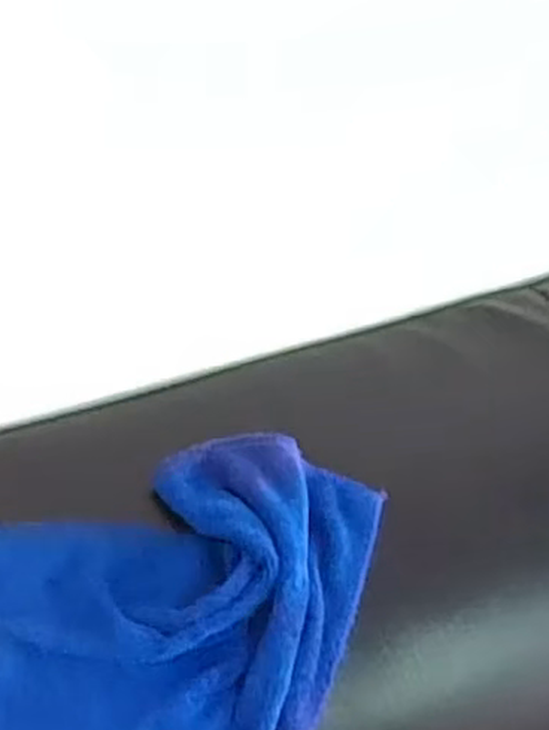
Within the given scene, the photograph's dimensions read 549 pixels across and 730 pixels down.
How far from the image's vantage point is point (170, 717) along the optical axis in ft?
1.207

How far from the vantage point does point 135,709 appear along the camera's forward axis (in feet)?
1.207

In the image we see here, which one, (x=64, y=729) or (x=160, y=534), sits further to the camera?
(x=160, y=534)

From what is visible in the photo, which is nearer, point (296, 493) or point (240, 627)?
point (240, 627)

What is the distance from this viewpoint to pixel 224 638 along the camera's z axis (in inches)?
14.88

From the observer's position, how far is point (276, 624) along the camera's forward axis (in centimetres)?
38.1

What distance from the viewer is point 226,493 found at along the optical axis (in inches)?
16.29

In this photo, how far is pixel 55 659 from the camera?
0.374 metres

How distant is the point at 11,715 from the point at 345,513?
0.178 meters

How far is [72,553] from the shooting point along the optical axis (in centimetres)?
41.1

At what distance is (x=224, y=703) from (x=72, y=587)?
3.40 inches

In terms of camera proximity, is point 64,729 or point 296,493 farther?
point 296,493

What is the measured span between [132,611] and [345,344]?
227 millimetres

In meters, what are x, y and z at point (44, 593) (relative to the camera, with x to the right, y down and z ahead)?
(-0.103, 0.102, 0.393)

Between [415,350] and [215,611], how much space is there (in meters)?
0.218

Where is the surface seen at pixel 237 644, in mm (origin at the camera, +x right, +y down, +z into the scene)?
(-15, 119, 378)

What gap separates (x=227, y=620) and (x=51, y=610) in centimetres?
7.9

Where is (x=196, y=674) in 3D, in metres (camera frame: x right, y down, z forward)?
(-0.033, 0.132, 0.373)

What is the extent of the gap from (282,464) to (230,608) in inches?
2.98

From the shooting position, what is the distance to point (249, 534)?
39.8cm

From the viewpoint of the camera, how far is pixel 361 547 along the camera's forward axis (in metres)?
0.422
